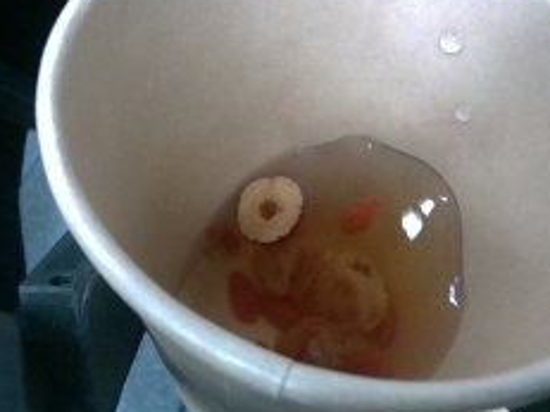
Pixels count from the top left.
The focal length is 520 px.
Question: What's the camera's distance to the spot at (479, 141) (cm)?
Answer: 10.0 centimeters.

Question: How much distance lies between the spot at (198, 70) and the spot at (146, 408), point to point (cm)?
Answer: 112.9 centimeters.

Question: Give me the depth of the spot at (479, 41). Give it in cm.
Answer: 9.5 centimeters.

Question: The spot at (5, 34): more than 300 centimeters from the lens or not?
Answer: No.

